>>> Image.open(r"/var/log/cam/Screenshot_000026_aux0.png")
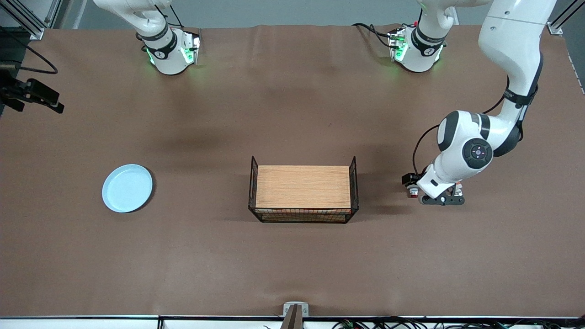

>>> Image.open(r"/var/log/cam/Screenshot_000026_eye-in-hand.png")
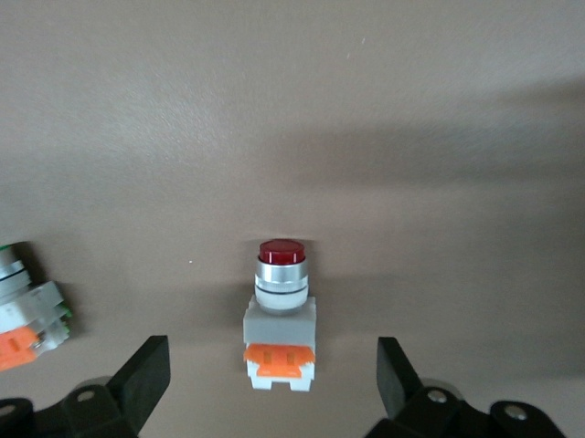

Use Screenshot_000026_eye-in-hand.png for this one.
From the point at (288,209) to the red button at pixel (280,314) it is 6cm.
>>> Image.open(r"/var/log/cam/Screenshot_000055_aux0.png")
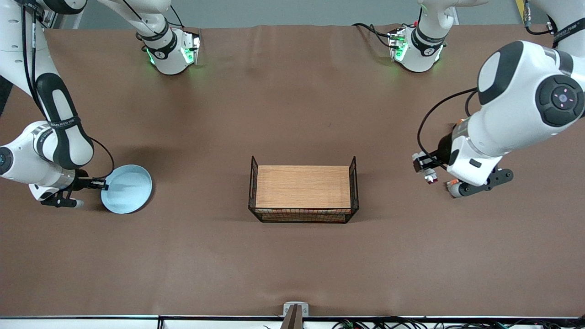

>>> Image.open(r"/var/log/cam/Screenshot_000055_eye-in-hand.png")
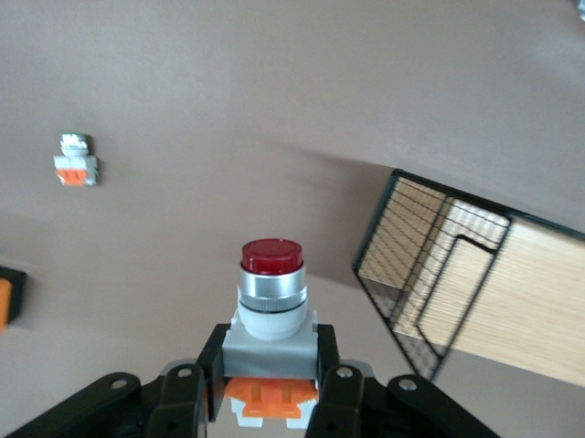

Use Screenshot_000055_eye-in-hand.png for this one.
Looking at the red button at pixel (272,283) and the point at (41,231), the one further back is the point at (41,231).
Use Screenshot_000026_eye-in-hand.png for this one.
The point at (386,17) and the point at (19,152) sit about 20cm from each other.
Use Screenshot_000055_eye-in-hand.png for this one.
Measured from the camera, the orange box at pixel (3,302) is 46cm away.
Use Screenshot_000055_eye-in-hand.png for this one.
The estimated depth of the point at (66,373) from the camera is 54cm.
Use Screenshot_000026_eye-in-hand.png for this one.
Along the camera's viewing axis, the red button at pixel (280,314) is 18cm out.
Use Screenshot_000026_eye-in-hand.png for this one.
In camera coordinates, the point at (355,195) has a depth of 19cm.
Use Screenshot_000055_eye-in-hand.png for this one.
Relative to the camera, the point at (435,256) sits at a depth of 33cm.
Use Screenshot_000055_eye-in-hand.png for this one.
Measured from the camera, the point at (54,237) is 48cm away.
